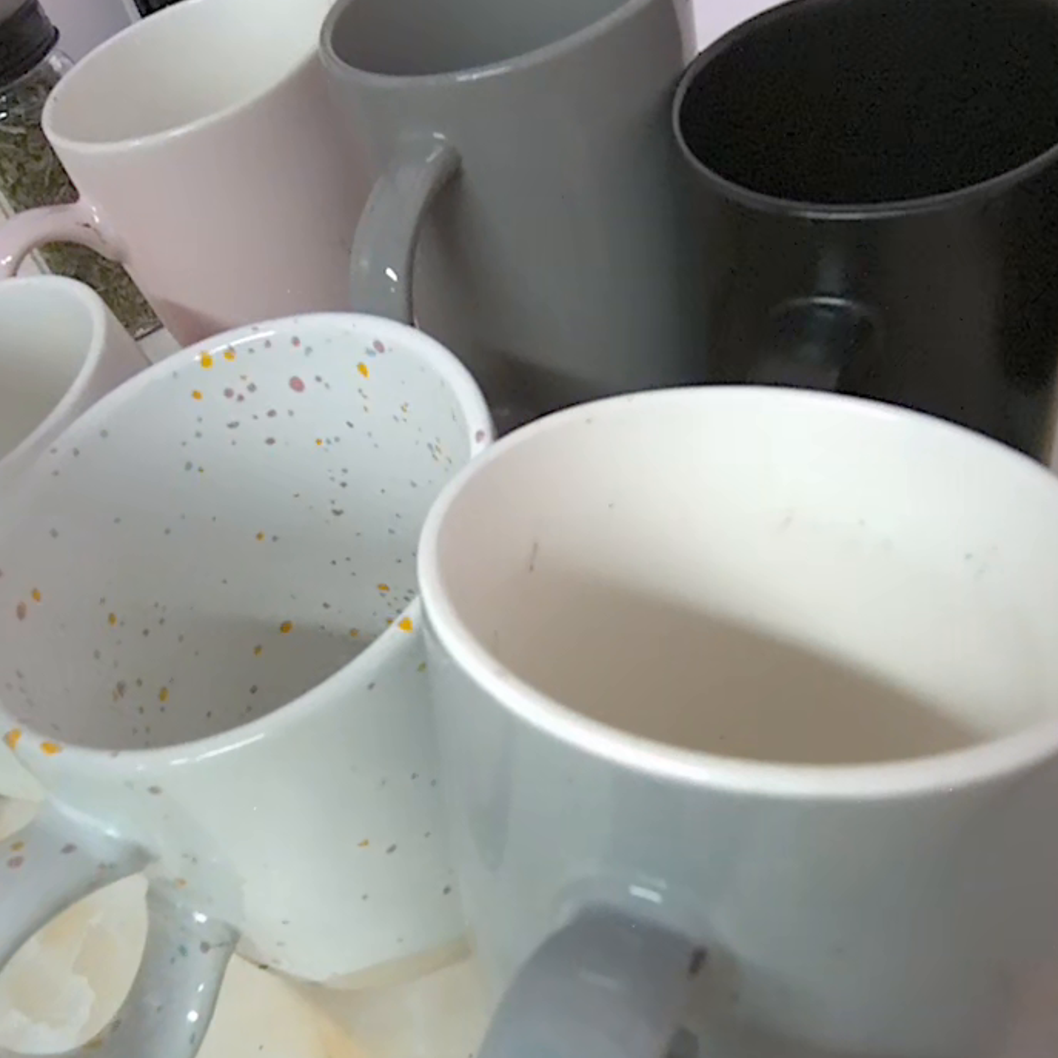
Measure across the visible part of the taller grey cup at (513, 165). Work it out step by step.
True size ≈ 6.2 cm
Edges: (374, 183), (672, 146)
Size in pixels = √((672 - 374)² + (183 - 146)²) = 300 px
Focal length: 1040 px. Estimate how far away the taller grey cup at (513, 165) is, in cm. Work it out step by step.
Depth = focal length · true size / size in pixels = 1040 · 6.2 / 300 = 21.5 cm
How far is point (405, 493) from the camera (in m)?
0.205
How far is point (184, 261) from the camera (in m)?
0.264
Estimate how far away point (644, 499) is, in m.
0.148
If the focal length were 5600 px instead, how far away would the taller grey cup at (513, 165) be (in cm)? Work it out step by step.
Depth = focal length · true size / size in pixels = 5600 · 6.2 / 300 = 115.7 cm
